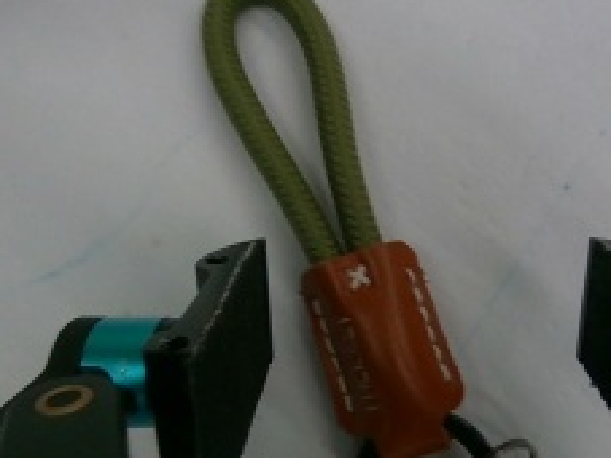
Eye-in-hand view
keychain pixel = (x=380, y=343)
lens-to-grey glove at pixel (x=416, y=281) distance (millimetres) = not in this picture
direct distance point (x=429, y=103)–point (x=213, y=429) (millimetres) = 83
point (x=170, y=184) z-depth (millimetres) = 126
